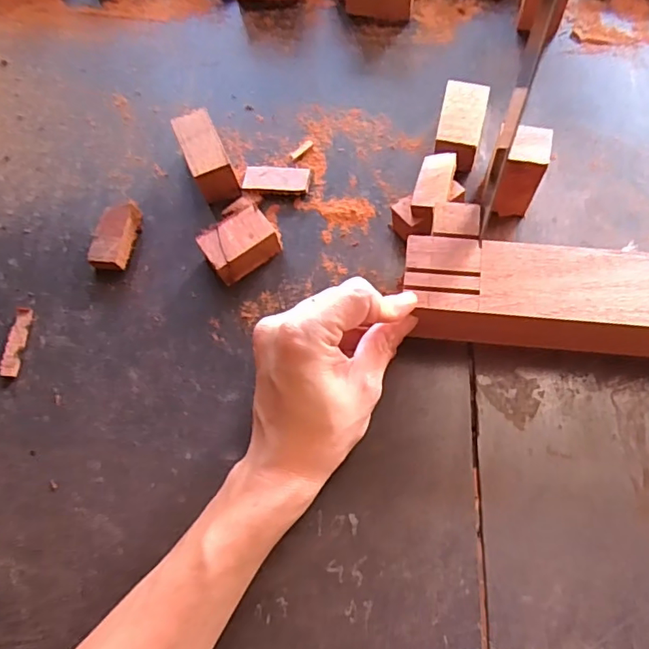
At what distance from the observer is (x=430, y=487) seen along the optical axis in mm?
317

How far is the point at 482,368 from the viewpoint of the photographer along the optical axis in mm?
343

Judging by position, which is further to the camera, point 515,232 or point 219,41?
point 219,41

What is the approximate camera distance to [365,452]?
0.333 meters

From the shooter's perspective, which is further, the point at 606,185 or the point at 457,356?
the point at 606,185

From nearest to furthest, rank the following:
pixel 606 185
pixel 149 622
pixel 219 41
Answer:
1. pixel 149 622
2. pixel 606 185
3. pixel 219 41

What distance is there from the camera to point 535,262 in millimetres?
317

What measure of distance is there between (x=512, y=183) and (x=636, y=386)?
0.519 feet

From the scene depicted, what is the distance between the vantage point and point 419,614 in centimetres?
28.8

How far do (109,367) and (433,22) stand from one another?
1.240ft

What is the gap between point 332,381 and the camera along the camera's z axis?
283mm

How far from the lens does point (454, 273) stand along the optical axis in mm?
321

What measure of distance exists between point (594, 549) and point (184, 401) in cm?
28.1

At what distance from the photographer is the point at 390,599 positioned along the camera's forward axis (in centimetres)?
29.4

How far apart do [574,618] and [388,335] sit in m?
0.202

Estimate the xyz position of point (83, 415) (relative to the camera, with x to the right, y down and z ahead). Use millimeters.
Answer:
(-159, 64, 363)

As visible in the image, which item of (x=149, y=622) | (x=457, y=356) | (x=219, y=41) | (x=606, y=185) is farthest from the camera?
(x=219, y=41)

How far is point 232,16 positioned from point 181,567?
1.464 feet

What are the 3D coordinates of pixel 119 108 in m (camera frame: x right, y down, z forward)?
(-0.159, -0.167, 0.462)

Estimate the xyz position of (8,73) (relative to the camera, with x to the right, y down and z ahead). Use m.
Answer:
(-0.257, -0.202, 0.495)

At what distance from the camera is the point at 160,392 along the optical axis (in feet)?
1.193

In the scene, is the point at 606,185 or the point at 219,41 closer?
the point at 606,185

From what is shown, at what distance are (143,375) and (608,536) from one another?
0.321 meters
